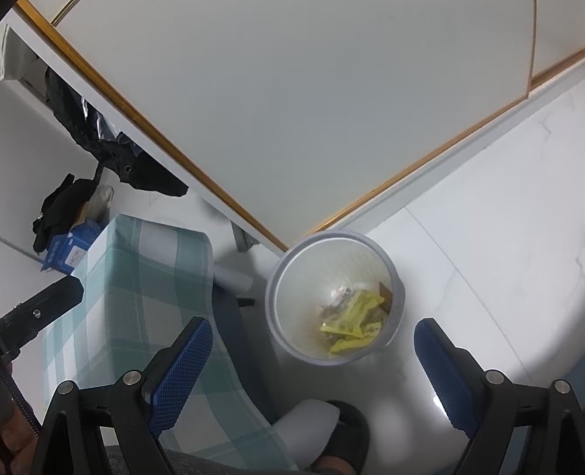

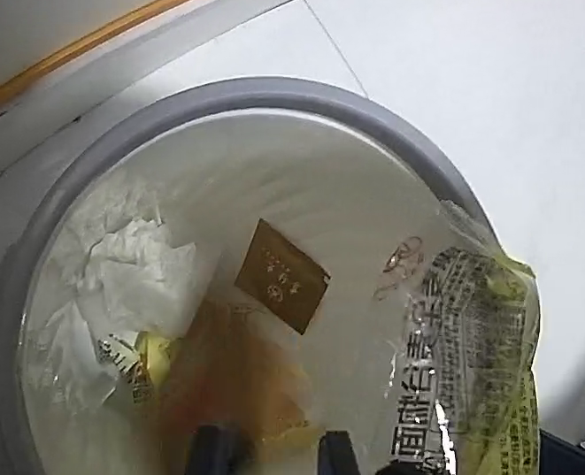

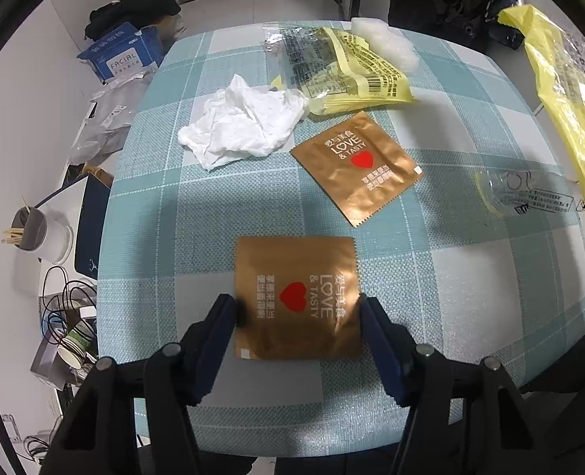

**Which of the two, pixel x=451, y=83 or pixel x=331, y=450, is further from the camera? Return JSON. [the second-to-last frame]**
{"value": "pixel x=451, y=83"}

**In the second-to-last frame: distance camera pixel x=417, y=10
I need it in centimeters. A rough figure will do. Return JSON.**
{"value_cm": 46}

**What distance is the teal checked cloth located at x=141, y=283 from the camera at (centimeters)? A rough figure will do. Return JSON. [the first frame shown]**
{"value_cm": 32}

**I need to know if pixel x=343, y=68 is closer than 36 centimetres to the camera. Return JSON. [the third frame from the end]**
{"value": true}

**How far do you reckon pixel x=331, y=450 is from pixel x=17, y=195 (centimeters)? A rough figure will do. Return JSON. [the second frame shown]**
{"value_cm": 32}

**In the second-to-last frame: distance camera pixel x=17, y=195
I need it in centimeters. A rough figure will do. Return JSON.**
{"value_cm": 35}

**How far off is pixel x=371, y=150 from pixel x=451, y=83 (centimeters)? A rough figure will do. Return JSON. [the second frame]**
{"value_cm": 30}

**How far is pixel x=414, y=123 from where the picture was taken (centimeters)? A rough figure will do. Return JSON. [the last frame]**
{"value_cm": 15}

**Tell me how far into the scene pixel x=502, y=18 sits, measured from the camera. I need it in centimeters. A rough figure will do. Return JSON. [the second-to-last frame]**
{"value_cm": 50}

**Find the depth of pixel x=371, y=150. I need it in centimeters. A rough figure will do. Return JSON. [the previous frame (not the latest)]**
{"value_cm": 21}

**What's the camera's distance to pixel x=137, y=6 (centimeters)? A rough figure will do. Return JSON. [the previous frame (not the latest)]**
{"value_cm": 29}

